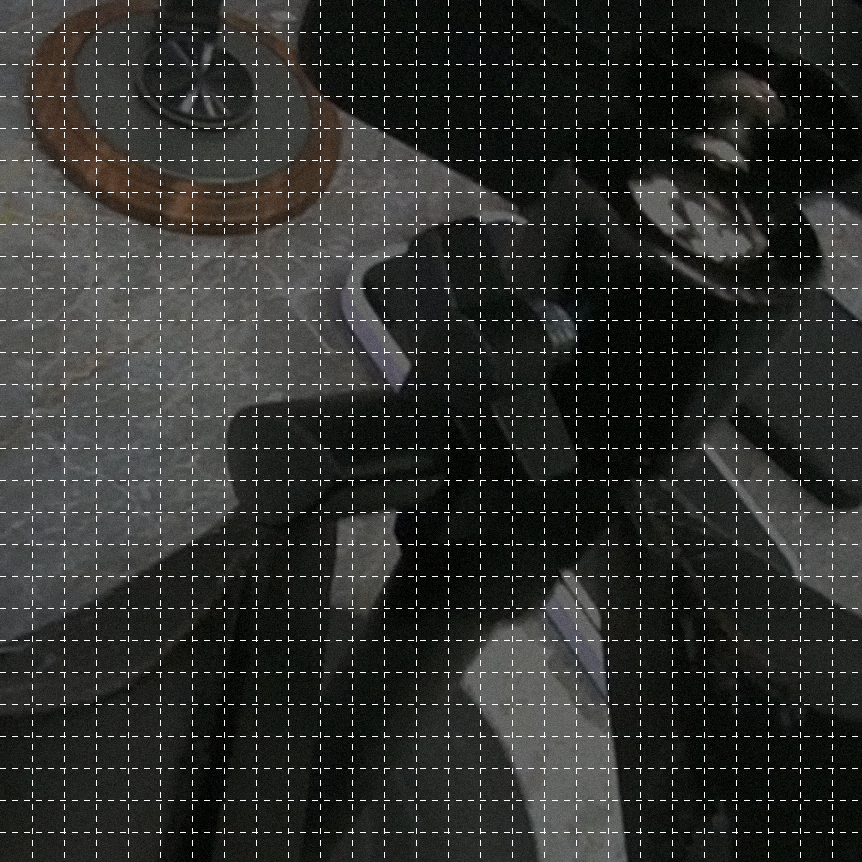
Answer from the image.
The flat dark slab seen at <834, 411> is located 22.6 cm from the end effector's fingertips.
